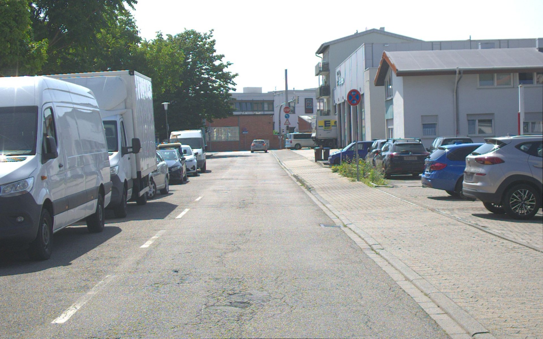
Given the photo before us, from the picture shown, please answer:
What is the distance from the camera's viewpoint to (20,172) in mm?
12669

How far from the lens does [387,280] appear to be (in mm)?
11413

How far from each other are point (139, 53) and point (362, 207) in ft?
131

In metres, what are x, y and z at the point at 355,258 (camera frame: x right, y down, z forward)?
(1.22, 1.31, 13.78)

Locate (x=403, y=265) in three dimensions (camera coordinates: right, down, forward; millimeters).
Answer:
(1747, 1288, 12609)

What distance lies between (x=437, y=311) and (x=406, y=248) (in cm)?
548

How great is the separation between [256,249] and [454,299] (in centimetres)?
543

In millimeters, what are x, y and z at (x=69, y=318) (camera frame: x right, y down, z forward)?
(-1914, 1446, 9264)

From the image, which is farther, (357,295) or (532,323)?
(357,295)

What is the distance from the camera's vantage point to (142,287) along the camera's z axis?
36.1 ft

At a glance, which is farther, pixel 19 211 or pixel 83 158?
pixel 83 158

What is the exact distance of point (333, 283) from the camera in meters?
11.4

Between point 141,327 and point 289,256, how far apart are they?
5615 millimetres

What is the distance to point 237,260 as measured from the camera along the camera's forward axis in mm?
13469

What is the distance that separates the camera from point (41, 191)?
1253 centimetres

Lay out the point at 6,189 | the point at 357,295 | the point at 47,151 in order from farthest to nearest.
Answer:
the point at 47,151 > the point at 6,189 > the point at 357,295

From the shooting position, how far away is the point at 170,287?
36.4 feet

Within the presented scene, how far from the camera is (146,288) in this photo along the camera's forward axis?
11.0 metres

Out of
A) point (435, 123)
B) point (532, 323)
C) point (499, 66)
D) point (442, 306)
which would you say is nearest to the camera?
point (532, 323)

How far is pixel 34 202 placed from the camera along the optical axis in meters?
12.4

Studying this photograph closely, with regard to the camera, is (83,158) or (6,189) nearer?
(6,189)

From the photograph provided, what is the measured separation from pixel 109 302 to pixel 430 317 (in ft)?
10.8

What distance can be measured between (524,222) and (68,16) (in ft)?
71.7
